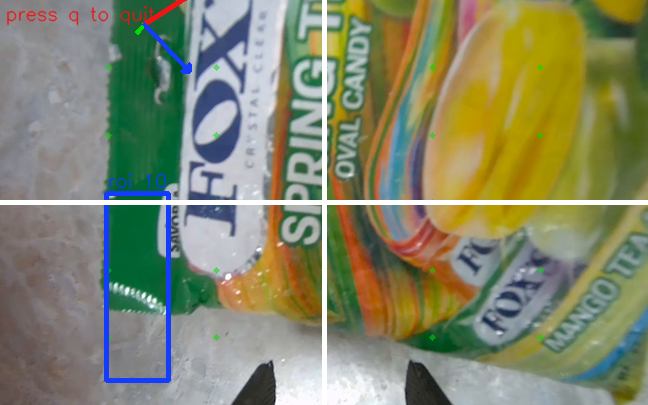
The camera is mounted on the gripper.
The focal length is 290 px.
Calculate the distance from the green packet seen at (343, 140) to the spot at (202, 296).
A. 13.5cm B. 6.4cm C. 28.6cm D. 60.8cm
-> B. 6.4cm
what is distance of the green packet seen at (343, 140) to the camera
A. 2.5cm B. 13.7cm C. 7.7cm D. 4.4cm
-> C. 7.7cm
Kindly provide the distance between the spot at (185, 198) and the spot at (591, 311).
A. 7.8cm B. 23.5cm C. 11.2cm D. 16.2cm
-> C. 11.2cm
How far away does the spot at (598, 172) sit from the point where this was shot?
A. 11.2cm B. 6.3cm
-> B. 6.3cm
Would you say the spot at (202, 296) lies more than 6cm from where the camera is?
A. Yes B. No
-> A. Yes
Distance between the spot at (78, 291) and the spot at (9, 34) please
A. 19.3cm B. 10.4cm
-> B. 10.4cm
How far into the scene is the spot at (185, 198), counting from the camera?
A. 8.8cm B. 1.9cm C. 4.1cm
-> A. 8.8cm
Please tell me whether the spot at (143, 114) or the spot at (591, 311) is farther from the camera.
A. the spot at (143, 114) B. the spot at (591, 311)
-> A. the spot at (143, 114)
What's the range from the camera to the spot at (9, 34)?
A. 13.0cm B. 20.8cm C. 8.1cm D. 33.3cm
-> A. 13.0cm
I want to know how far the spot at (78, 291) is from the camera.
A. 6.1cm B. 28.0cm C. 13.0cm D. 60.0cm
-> C. 13.0cm
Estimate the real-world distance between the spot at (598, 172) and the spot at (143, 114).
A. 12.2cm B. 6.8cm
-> A. 12.2cm
